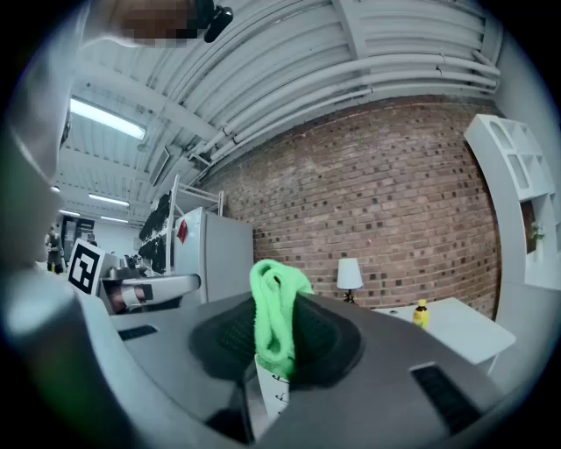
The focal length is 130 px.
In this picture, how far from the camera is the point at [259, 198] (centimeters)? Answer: 139.2
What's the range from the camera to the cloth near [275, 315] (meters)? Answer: 0.092
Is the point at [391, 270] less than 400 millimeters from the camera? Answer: No
